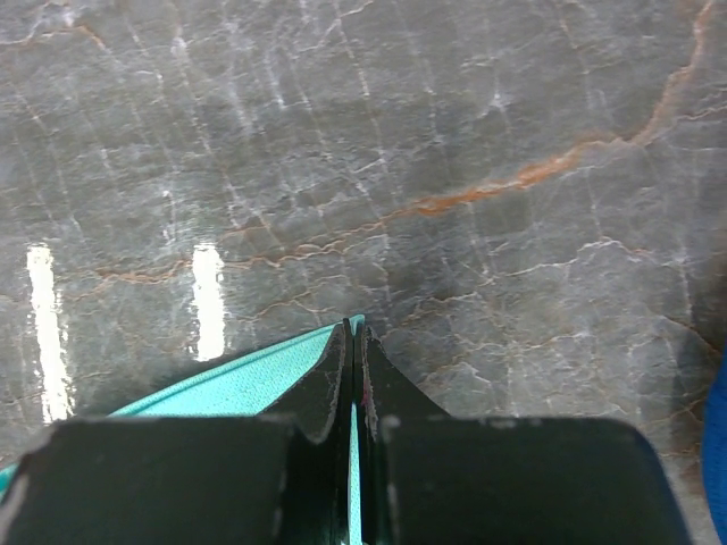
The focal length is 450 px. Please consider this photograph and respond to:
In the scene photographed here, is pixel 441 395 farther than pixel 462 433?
Yes

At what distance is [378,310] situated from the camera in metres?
0.152

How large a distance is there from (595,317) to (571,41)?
8.8 centimetres

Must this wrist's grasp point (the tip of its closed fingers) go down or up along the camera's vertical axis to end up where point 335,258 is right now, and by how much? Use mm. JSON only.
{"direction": "up", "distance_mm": 26}

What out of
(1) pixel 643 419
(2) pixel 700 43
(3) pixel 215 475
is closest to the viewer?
(3) pixel 215 475

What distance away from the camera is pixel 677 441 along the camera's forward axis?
15.7 cm

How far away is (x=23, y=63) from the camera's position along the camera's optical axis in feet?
0.462

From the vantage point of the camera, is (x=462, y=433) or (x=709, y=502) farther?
(x=709, y=502)

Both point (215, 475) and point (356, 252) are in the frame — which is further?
point (356, 252)

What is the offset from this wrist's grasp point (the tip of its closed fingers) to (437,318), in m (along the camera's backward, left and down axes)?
(-0.003, -0.028, -0.005)

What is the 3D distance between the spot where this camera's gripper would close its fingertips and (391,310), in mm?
15

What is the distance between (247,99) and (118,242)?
0.066 metres

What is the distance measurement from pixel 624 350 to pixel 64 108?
0.669ft

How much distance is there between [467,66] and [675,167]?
2.89 inches

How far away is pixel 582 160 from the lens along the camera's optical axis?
0.140 metres

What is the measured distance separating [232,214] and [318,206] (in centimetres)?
2.9

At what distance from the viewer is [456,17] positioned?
0.133 meters

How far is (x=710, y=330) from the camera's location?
0.489ft

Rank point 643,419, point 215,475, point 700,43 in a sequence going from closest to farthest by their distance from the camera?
point 215,475, point 700,43, point 643,419

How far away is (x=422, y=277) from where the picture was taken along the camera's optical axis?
5.88 inches

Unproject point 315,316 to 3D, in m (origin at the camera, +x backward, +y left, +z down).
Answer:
(-0.154, 0.016, 0.015)

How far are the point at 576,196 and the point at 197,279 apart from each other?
12.9cm

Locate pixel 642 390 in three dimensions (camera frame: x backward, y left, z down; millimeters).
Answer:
(-154, -99, 41)

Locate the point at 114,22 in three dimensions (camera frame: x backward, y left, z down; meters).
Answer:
(-0.137, 0.077, -0.079)

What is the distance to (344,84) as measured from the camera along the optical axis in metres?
0.138

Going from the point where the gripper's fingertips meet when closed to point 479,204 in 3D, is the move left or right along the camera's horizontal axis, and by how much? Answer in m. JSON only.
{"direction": "right", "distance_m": 0.040}

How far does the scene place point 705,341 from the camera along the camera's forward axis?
150mm
